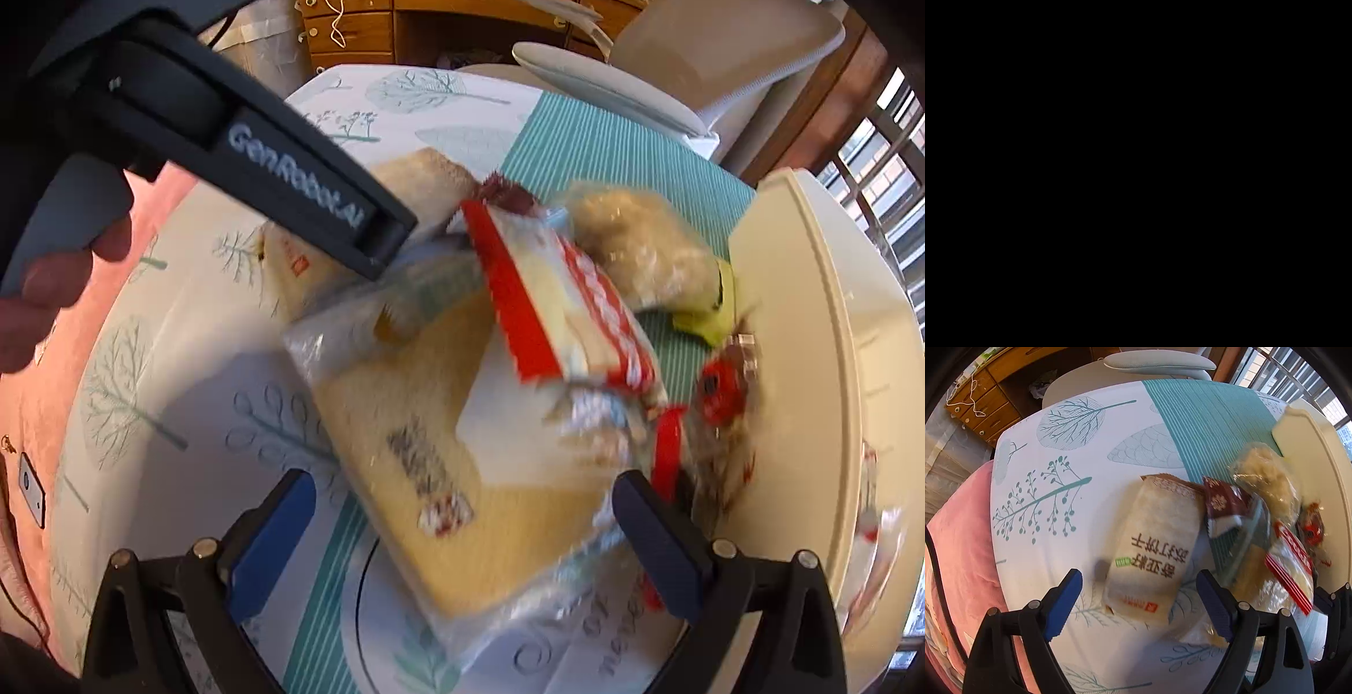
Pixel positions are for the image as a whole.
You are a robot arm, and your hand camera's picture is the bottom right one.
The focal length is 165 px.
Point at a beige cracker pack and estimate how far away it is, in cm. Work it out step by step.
Pixel: (1154, 549)
Edge pixels: (1117, 536), (1190, 560)
Size in the image = sqrt((1190 - 1117)^2 + (560 - 536)^2) = 77 px
Real size ≈ 6.0 cm
Depth = focal length * real size / size in the image = 165 * 6.0 / 77 = 12.9 cm
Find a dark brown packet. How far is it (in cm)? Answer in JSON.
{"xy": [1221, 504], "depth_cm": 11.9}
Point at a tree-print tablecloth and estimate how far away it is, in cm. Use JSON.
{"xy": [1058, 475], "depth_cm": 14.4}
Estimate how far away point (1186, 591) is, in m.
0.132
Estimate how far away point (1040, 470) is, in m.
0.145
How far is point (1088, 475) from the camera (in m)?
0.144
